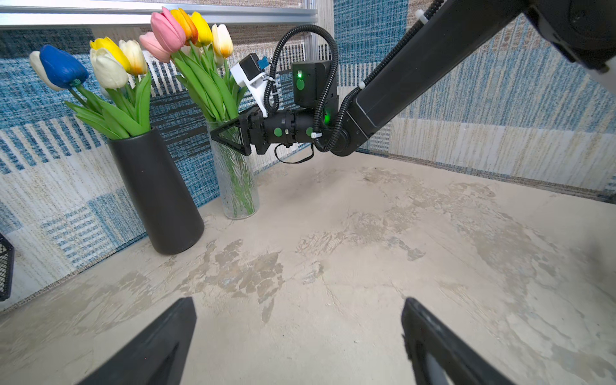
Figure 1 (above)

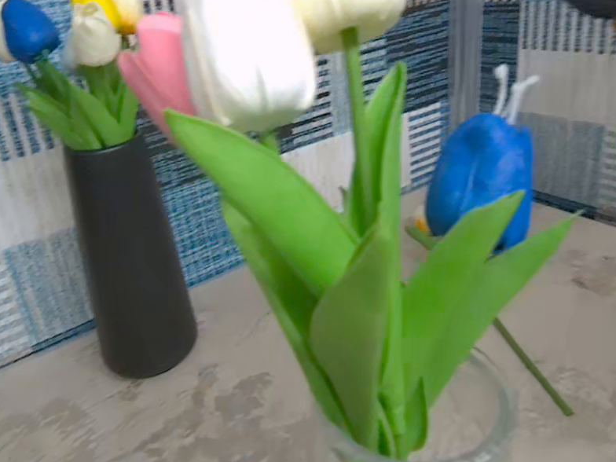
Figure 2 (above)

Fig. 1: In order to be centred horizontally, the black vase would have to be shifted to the right.
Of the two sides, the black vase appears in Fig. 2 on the left.
